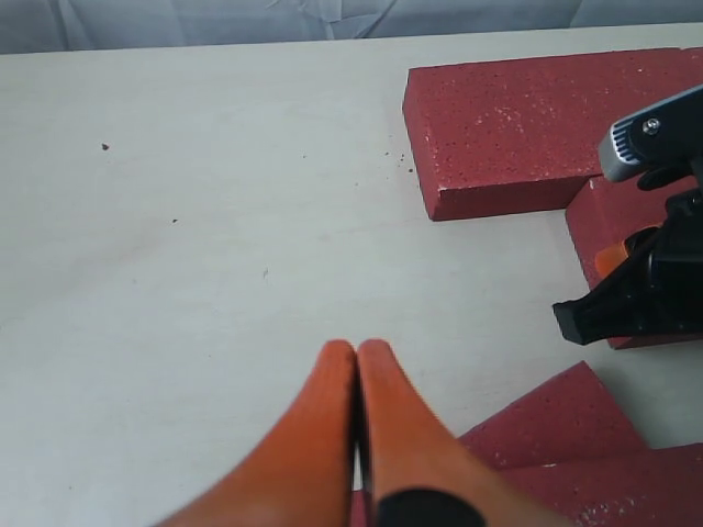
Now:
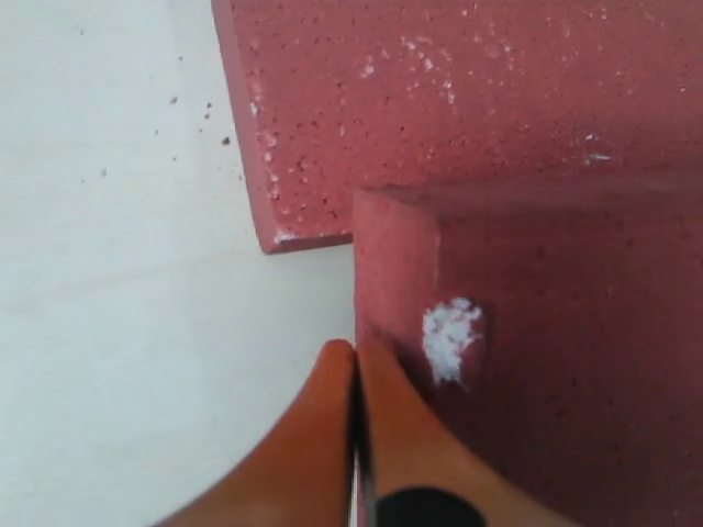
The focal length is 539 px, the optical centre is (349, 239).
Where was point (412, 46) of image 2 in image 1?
[500, 111]
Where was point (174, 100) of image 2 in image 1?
[386, 152]
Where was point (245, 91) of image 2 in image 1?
[423, 132]
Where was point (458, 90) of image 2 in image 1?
[525, 127]
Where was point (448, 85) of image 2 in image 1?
[520, 125]
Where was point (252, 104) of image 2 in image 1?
[426, 137]
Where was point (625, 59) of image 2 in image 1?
[622, 110]
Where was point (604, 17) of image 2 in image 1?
[607, 92]
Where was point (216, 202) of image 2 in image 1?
[407, 195]
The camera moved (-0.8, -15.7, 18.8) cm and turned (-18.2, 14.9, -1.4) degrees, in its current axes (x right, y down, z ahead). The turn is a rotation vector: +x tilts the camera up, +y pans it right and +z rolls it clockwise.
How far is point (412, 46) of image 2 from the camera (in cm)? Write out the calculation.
Match in image 1: (500, 111)
Lens distortion: small
Corrected for the turn = (500, 111) rotated by (18.2, -14.9, 1.4) degrees = (371, -80)
Parallax in y = -80 - 46 = -126 px
Pixels from centre = -80 - 239 = -319 px
Depth = (focal length × move down - pixels from centre × move ahead) / parallax = (539 × (-15.7) - (-319) × 18.8) / (-126) = (-8462.3 - (-5997.2)) / (-126) = -2465.1 / (-126) = 19.6 cm
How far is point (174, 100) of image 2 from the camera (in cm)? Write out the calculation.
Match in image 1: (386, 152)
Lens distortion: small
Corrected for the turn = (386, 152) rotated by (18.2, -14.9, 1.4) degrees = (244, -45)
Parallax in y = -45 - 100 = -145 px
Pixels from centre = -45 - 239 = -284 px
Depth = (focal length × move down - pixels from centre × move ahead) / parallax = (539 × (-15.7) - (-284) × 18.8) / (-145) = (-8462.3 - (-5339.2)) / (-145) = -3123.1 / (-145) = 21.5 cm
